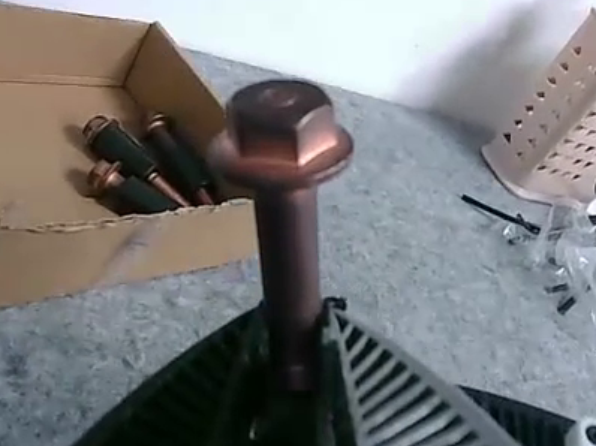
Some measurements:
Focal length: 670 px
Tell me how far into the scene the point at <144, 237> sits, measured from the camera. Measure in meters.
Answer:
About 0.307 m
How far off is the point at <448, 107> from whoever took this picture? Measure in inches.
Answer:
About 27.2 in
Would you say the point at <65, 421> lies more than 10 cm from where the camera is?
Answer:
Yep
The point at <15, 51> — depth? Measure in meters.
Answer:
About 0.375 m
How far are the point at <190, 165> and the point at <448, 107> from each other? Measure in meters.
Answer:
About 0.382 m
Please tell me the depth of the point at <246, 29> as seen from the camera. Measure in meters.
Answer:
About 0.548 m
